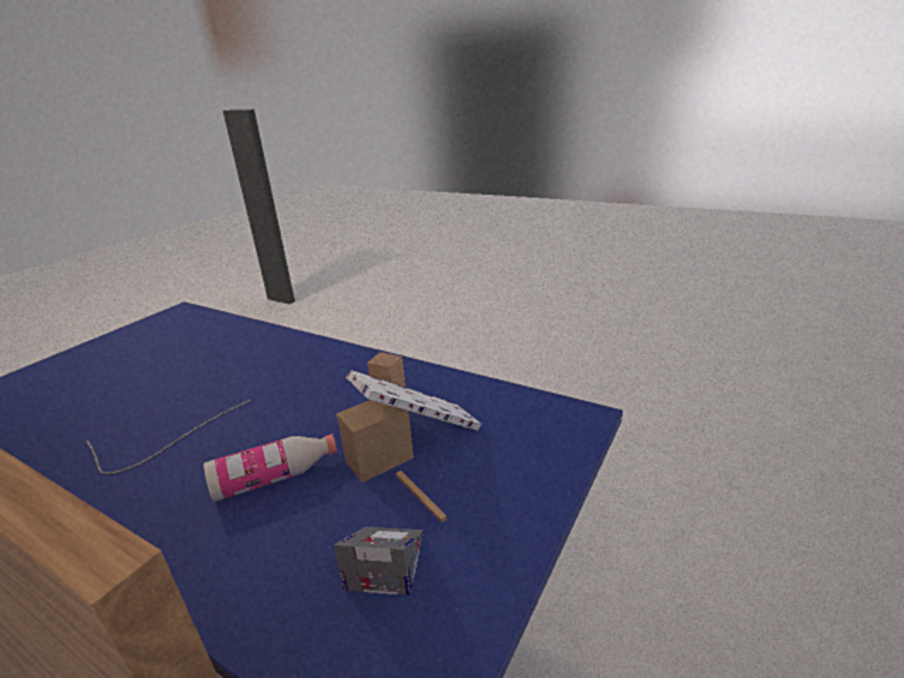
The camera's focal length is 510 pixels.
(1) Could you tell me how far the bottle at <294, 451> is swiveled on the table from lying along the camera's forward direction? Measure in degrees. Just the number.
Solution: 67
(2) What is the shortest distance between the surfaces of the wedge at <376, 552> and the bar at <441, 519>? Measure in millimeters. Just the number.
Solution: 26
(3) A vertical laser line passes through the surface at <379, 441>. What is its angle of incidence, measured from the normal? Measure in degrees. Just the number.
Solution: 90
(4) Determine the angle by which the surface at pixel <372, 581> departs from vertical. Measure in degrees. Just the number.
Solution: 0
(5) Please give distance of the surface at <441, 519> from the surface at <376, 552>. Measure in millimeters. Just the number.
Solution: 142
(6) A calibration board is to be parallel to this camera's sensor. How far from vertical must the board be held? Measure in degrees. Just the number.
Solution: 27
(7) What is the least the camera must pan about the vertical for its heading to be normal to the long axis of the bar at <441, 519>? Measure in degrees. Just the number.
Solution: 53
